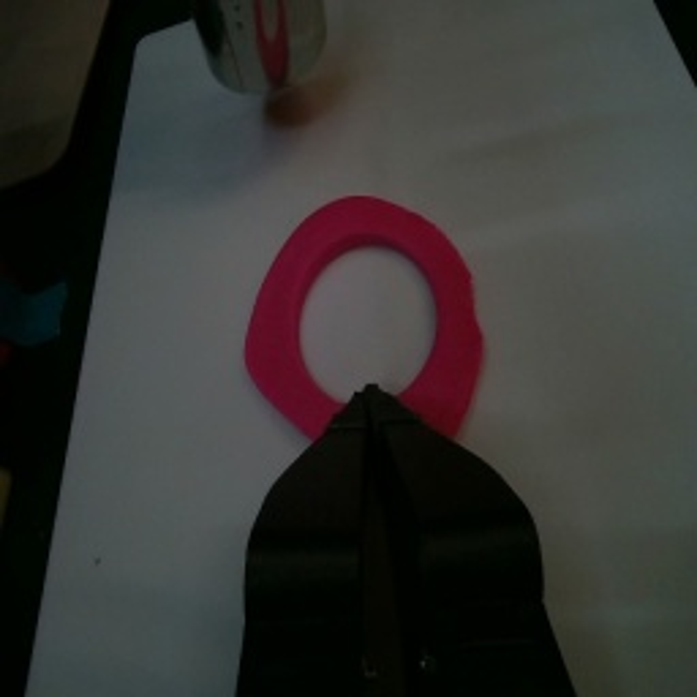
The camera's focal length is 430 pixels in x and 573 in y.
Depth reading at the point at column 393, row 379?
15.1 cm
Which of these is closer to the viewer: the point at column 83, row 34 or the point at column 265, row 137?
The point at column 265, row 137
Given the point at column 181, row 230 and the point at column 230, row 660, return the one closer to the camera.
The point at column 230, row 660
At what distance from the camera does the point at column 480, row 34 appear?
19.8 cm
